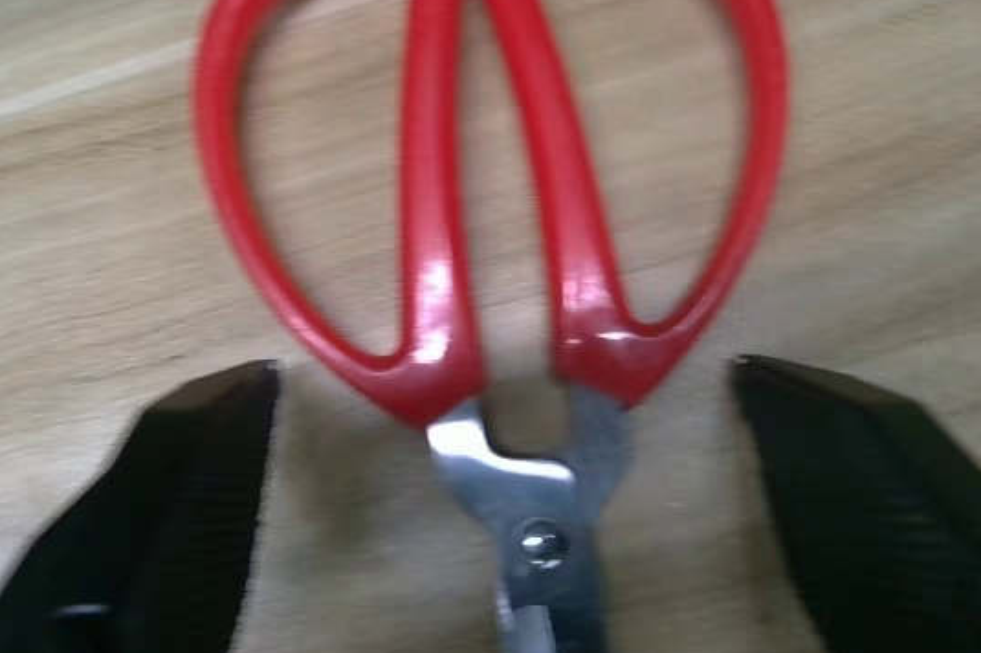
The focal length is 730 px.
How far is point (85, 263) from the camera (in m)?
0.12
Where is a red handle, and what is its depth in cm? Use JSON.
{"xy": [613, 353], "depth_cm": 9.7}
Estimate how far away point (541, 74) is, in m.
0.10
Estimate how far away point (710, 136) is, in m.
0.11
